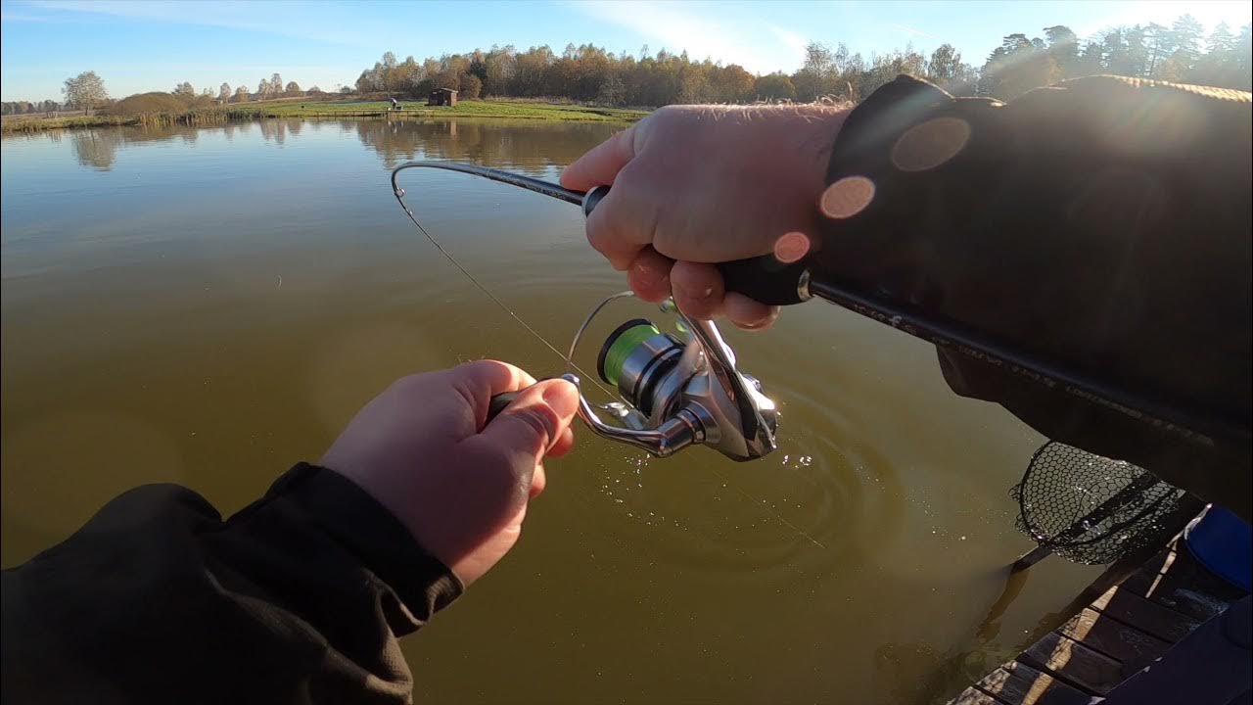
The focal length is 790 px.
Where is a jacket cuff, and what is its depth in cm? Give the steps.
Location: (371, 536)
Endpoints: (289, 471), (448, 603)
Size in pixels = sqrt((448 - 289)^2 + (603 - 471)^2) = 207 px
Real size ≈ 11.0 cm
Depth = focal length * real size / size in pixels = 790 * 11.0 / 207 = 42.0 cm
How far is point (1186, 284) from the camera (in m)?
0.391
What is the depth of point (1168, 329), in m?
0.397
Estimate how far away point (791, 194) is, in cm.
53.4
